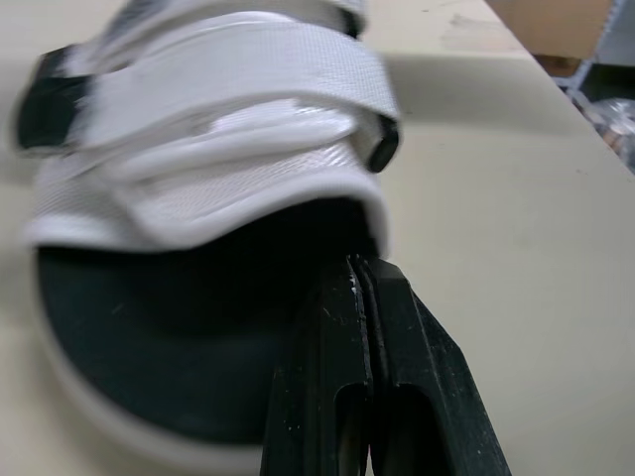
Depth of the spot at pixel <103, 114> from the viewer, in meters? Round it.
About 0.10m.
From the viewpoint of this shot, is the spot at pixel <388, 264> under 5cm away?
no
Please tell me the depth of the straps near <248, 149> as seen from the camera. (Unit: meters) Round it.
0.08m.
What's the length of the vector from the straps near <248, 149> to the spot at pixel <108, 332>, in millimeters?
The distance is about 55mm.
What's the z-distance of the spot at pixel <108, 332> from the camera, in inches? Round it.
That's 4in.
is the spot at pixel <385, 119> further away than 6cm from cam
yes
